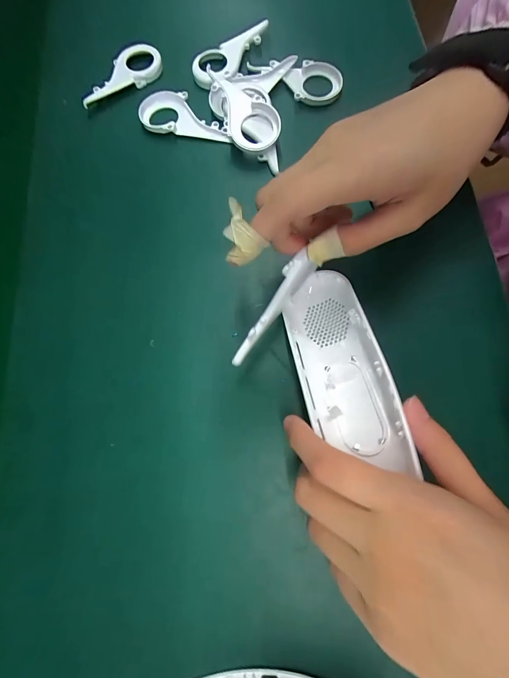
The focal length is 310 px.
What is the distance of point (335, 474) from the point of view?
15.0cm

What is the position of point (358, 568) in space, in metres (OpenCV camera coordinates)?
(0.047, 0.103, 0.141)

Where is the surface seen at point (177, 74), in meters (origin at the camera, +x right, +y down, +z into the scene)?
(-0.162, -0.559, 0.663)

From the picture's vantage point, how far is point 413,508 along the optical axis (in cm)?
13.5

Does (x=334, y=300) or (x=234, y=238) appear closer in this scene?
(x=234, y=238)

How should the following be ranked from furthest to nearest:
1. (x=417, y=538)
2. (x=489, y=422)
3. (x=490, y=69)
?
(x=489, y=422), (x=490, y=69), (x=417, y=538)

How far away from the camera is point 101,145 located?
0.988ft

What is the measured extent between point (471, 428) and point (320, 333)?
0.119 meters

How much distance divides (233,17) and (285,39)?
13.3 centimetres

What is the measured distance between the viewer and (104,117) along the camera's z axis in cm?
30.8

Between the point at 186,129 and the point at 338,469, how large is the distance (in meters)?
0.316

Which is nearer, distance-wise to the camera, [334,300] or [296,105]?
[334,300]

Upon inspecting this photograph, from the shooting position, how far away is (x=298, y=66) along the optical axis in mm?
310

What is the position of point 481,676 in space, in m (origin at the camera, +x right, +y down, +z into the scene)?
(0.081, 0.120, 0.111)

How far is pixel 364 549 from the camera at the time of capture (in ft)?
0.457

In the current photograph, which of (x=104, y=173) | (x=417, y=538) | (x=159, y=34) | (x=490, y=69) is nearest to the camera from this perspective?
(x=417, y=538)

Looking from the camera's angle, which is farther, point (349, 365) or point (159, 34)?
point (159, 34)

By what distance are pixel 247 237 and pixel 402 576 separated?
0.554 feet

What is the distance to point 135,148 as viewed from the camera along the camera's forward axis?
301mm

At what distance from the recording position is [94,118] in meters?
0.307

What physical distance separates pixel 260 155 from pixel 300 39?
574 mm

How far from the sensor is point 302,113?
1.000 feet
